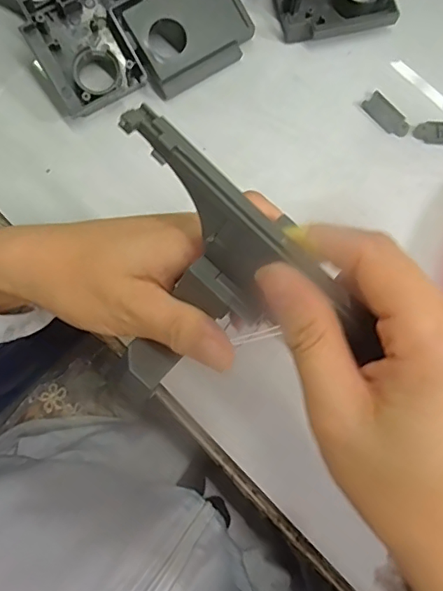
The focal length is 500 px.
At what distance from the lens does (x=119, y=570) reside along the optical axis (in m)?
0.232

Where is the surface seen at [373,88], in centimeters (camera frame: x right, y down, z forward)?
(10.6, -14.4, 34.2)

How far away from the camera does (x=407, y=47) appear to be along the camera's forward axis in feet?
1.132

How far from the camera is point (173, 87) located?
33.9 cm

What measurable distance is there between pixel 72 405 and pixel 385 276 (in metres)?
0.372

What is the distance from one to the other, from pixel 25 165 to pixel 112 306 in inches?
7.02

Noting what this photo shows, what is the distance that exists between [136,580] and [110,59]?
30.2 centimetres

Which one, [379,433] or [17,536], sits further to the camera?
[17,536]

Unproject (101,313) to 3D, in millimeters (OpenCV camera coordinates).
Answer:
(-50, 7, 213)

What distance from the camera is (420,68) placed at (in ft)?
1.130

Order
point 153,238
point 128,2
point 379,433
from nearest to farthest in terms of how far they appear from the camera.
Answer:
point 379,433 → point 153,238 → point 128,2

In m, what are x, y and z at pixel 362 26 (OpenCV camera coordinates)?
(0.100, -0.190, 0.346)

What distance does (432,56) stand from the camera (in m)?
0.346

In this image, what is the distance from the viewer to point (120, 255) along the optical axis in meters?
0.209

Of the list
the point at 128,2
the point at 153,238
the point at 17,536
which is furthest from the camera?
the point at 128,2

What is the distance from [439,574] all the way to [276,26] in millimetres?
340

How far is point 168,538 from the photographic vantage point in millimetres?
264

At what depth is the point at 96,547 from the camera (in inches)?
9.60

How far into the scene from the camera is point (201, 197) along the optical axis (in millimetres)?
181

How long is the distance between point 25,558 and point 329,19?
37.0cm

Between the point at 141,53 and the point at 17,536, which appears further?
the point at 141,53

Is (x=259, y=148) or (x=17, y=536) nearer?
(x=17, y=536)

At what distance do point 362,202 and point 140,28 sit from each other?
0.182 meters
